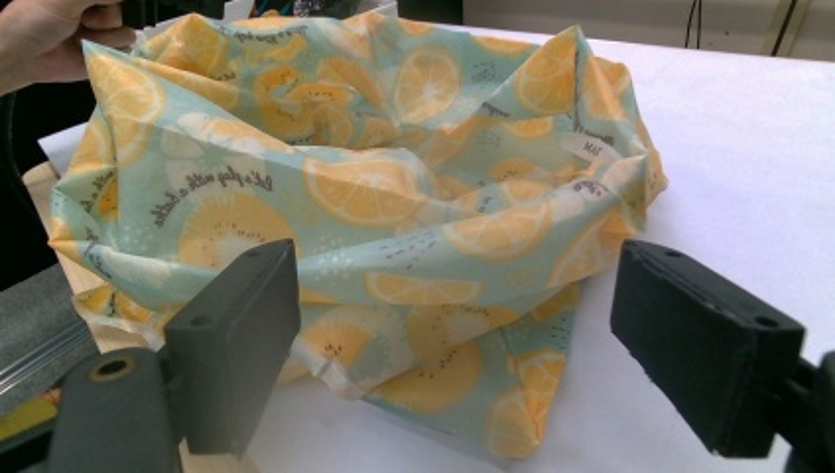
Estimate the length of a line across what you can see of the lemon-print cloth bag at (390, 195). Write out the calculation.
True size ≈ 22.2 cm
Opposite edges: (98, 102), (607, 264)
Size in pixels = √((607 - 98)² + (264 - 102)²) = 534 px
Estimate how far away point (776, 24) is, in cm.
115.3
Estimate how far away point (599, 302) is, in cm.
21.4
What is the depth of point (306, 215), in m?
0.169
